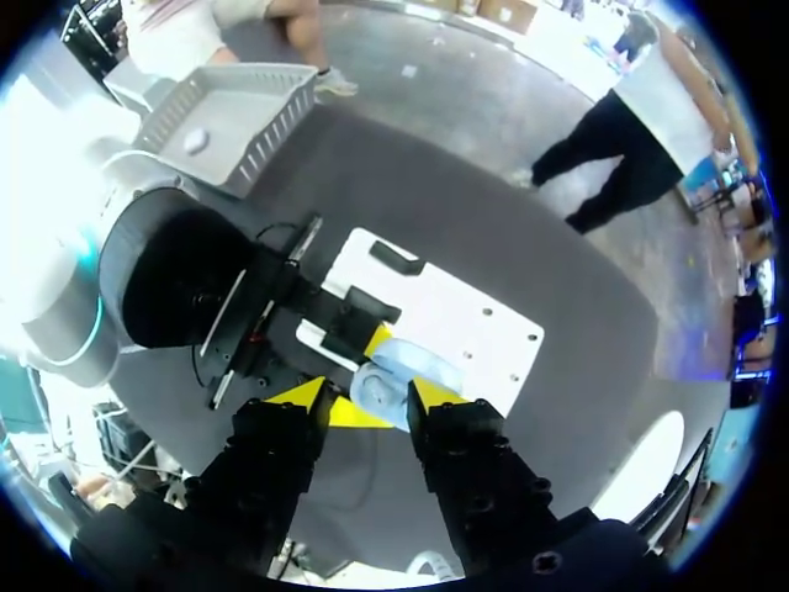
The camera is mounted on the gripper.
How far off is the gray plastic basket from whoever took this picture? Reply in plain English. 0.359 meters or so.
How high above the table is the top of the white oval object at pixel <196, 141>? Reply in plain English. It reaches 0.023 meters.
